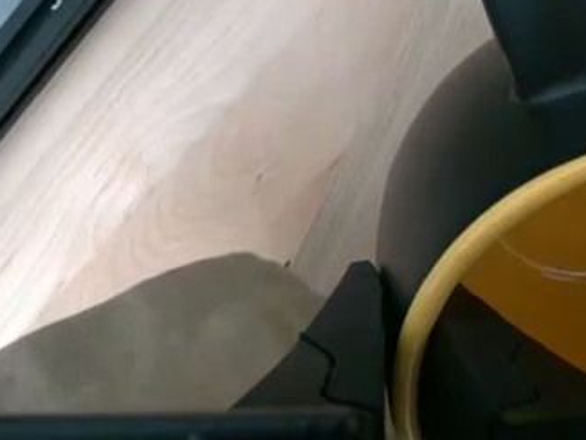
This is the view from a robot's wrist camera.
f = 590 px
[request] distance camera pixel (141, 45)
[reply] 24.6cm.
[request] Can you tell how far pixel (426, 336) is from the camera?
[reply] 8.2cm.
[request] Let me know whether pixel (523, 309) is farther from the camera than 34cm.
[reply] Nope.
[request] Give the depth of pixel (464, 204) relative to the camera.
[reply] 8.1cm.
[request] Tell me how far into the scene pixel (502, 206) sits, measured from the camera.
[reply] 7.5cm.
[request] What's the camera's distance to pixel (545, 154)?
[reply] 7.5cm.
